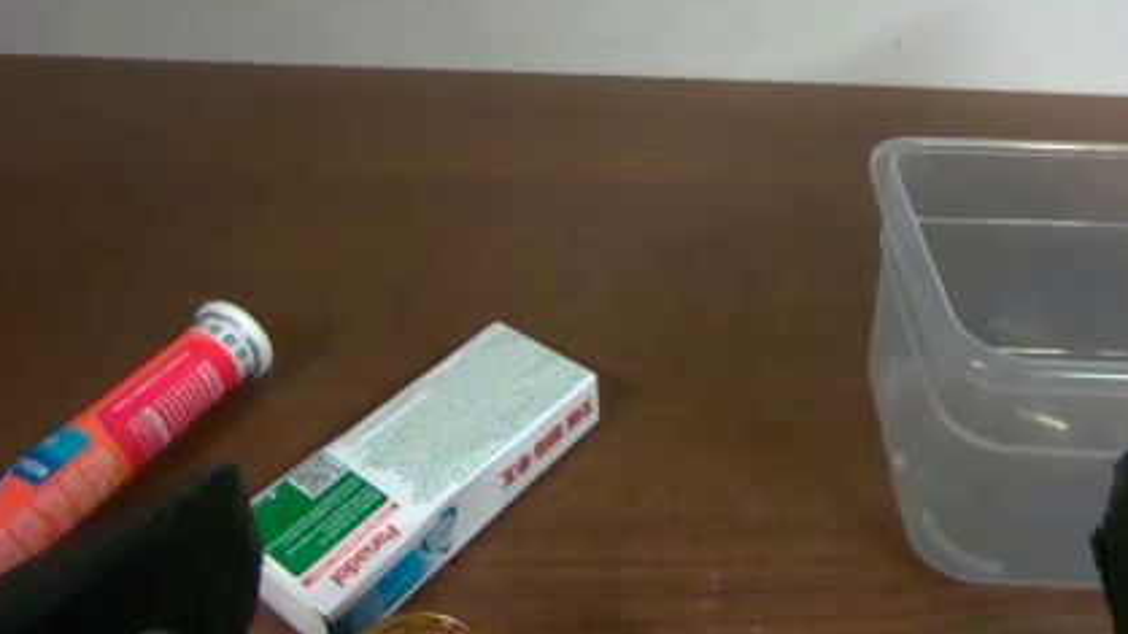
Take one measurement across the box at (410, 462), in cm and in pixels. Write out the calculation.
Physical size ≈ 5.4 cm
Edges: (373, 412), (469, 540)
Size in the image = √((469 - 373)² + (540 - 412)²) = 160 px
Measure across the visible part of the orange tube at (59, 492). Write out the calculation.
Physical size ≈ 2.6 cm
Edges: (30, 455), (80, 518)
Size in the image = √((80 - 30)² + (518 - 455)²) = 80 px
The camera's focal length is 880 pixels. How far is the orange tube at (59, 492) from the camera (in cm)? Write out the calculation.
Depth = focal length · physical size / size in the image = 880 · 2.6 / 80 = 28.6 cm
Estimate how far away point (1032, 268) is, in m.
0.357
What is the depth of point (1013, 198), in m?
0.340
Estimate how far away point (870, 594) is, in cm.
27.8
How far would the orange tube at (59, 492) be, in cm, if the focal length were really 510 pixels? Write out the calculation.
Depth = focal length · physical size / size in the image = 510 · 2.6 / 80 = 16.6 cm
